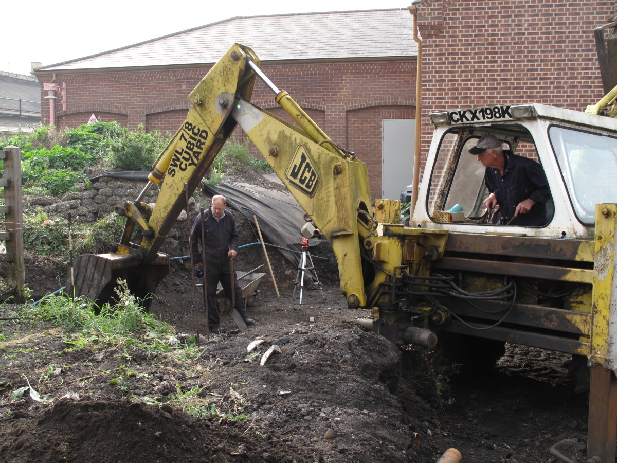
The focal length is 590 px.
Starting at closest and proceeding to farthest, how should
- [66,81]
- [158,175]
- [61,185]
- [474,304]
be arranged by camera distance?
[474,304], [158,175], [61,185], [66,81]

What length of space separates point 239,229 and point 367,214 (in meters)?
6.27

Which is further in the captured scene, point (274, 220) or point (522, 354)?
point (274, 220)

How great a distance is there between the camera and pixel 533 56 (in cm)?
1181

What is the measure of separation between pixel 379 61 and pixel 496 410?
1496 centimetres

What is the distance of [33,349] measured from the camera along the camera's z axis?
5.36 meters

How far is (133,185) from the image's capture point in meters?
10.8

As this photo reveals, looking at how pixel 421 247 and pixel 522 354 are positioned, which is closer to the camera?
pixel 421 247

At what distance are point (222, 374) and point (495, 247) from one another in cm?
240

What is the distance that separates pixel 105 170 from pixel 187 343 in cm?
627

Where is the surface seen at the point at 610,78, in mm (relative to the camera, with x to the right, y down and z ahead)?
(3860, -1955, 7559)

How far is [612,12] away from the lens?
37.3ft

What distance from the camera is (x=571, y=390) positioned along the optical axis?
5.34 metres

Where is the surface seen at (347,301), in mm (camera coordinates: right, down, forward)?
(321, 572, 4820)

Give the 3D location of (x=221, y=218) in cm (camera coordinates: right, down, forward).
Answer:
(-118, -18, 798)

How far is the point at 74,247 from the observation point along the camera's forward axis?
8781mm

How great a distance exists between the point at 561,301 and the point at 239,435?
2380 mm

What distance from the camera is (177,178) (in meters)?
6.09

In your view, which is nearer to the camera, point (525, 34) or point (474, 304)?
point (474, 304)

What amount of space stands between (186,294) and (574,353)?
6.68m

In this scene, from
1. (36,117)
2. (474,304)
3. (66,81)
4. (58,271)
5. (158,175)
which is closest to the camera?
(474,304)

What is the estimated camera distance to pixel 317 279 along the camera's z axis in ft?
33.9

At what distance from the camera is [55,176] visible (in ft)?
36.2
